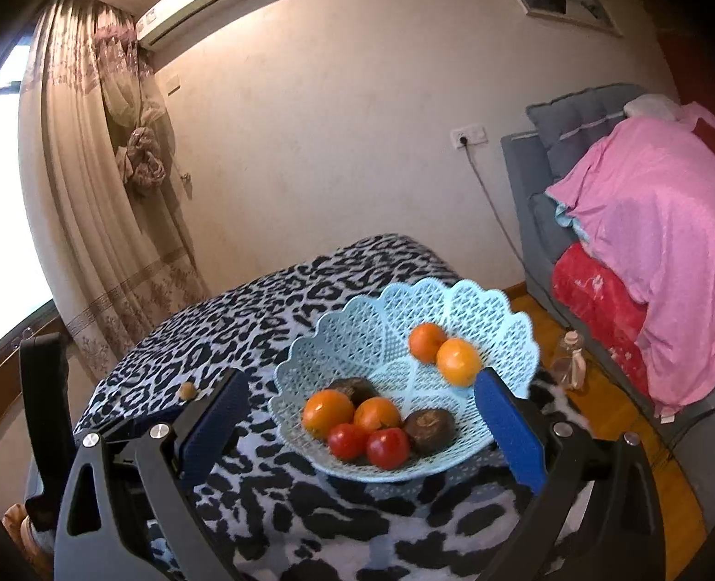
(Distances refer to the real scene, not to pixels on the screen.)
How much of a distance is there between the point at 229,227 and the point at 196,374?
3.630 ft

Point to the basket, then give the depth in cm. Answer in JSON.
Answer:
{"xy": [385, 322], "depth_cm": 30.8}

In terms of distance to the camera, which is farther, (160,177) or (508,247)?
(508,247)

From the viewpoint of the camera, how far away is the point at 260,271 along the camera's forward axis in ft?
4.62

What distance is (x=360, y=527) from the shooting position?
0.430ft

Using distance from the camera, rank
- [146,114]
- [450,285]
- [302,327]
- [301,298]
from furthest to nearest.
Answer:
[146,114] > [301,298] > [302,327] > [450,285]

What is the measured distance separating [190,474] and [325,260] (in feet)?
1.96

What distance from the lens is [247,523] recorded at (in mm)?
148

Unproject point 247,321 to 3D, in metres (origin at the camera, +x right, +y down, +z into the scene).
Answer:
(-0.199, 0.055, 0.485)

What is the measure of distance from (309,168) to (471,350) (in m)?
1.21

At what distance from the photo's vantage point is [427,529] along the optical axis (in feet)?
0.39

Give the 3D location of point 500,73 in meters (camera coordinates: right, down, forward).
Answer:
(0.728, -1.111, 0.987)

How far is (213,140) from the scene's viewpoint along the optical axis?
1135 millimetres

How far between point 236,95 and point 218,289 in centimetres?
104.8

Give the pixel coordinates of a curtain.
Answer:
(109, 174)

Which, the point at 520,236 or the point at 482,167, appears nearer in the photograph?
the point at 482,167

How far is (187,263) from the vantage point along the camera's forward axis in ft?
4.34

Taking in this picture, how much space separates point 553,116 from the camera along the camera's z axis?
2.785 feet

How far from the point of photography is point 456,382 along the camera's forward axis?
0.21 metres

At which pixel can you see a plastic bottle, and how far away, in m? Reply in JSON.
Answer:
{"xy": [570, 366], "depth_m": 0.779}
